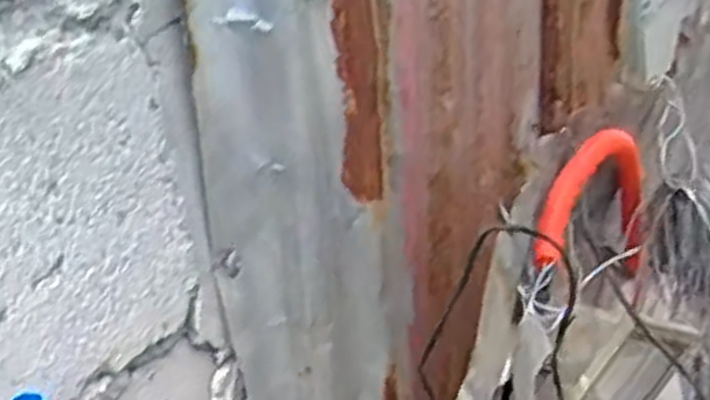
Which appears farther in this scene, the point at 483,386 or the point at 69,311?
the point at 483,386

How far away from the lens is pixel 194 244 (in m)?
0.602

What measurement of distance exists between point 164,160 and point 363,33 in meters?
0.186

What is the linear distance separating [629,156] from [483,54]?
162 mm

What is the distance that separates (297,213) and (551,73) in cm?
45.1

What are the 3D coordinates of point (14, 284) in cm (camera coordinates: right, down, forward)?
(-18.7, 4.6, 49.3)

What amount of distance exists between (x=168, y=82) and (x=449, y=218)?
37.0cm

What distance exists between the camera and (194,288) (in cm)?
61.2

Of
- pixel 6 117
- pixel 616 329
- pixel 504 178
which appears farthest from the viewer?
pixel 504 178

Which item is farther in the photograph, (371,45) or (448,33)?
(448,33)

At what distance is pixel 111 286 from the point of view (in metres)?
0.550

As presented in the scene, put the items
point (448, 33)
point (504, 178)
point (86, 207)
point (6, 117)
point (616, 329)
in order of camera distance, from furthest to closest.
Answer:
point (504, 178), point (448, 33), point (616, 329), point (86, 207), point (6, 117)

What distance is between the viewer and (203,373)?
63.9 cm

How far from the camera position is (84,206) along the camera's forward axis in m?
0.524

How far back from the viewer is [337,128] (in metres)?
0.665

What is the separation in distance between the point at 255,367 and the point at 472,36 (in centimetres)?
36.5

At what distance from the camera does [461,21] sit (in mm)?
804

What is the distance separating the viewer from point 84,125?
1.689 feet

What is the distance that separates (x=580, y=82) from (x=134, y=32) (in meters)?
0.650

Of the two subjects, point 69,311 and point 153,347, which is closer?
point 69,311

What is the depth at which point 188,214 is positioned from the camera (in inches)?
23.30

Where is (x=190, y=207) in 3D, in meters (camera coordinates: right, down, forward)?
(-0.108, 0.005, 0.592)

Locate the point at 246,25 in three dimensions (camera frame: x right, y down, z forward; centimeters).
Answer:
(-7.0, -11.3, 58.0)
